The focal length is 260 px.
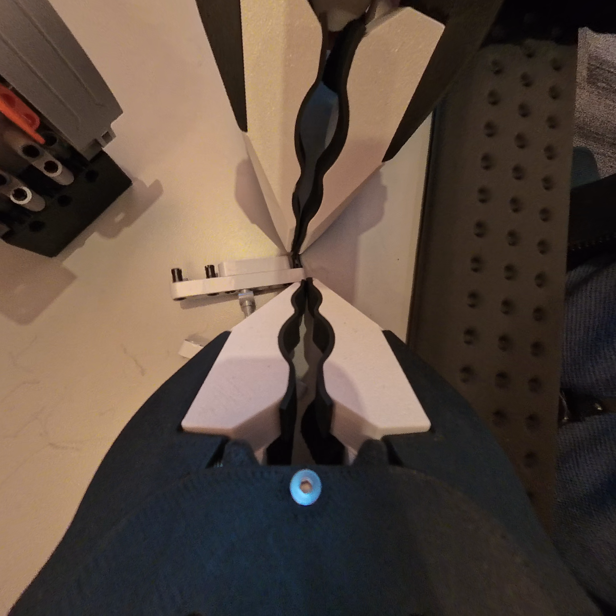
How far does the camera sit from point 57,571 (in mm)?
43

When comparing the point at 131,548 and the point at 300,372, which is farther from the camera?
the point at 300,372

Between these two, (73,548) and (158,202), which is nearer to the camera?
(73,548)

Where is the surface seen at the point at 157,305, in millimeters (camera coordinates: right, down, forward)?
(-81, -1, 140)

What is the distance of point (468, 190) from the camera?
0.156m

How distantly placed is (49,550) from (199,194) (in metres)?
0.192

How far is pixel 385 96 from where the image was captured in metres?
0.091

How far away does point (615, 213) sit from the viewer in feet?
0.540

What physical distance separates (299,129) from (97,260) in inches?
4.78

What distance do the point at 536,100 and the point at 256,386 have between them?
0.247 m

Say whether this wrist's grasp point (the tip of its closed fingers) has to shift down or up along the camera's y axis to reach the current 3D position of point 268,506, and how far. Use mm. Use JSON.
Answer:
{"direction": "down", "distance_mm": 51}

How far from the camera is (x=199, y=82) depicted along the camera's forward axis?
0.152 metres

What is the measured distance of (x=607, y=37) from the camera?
117.1 centimetres

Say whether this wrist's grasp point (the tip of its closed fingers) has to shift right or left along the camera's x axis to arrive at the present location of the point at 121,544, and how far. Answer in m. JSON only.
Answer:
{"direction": "left", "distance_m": 0.031}

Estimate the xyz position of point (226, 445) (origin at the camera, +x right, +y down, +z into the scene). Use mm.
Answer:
(-19, 32, 60)

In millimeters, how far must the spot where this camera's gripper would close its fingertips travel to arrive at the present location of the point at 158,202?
94

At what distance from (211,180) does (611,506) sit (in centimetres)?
30.2

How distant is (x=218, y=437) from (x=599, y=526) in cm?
24.4

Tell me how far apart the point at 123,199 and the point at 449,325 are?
194mm

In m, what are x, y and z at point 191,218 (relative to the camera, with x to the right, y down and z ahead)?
(-0.066, -0.050, 0.146)

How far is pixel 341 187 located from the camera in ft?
0.373

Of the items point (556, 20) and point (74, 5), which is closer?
point (74, 5)

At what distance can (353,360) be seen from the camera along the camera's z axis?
8.2cm

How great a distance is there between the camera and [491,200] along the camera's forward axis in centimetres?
15.8

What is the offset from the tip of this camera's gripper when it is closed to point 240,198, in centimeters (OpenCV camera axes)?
(-4.0, -4.9, 0.0)

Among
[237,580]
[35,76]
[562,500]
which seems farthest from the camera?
[562,500]

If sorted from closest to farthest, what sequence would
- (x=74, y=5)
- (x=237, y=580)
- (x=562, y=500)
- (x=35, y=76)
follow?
(x=237, y=580) < (x=35, y=76) < (x=74, y=5) < (x=562, y=500)
